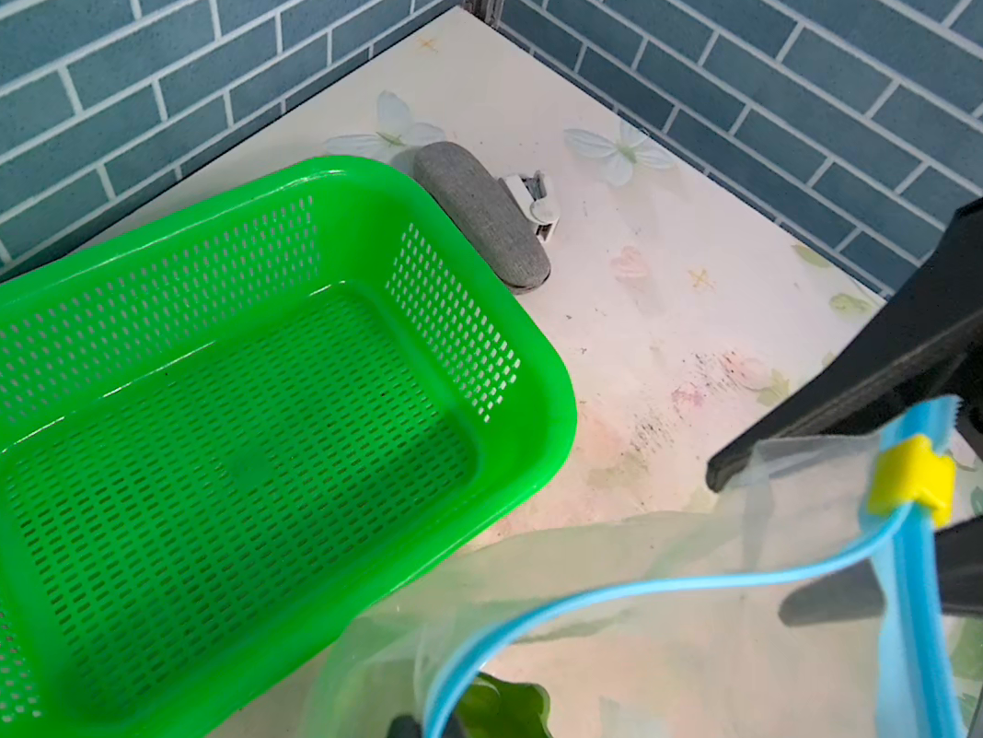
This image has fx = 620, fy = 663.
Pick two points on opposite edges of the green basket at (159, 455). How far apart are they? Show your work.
Actual span: about 25.9 cm
Opposite edges: (17, 280), (300, 663)
Apparent span = sqrt((300 - 17)^2 + (663 - 280)^2) = 476 px
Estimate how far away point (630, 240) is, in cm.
57.1
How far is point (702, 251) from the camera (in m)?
0.576
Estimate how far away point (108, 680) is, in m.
0.358
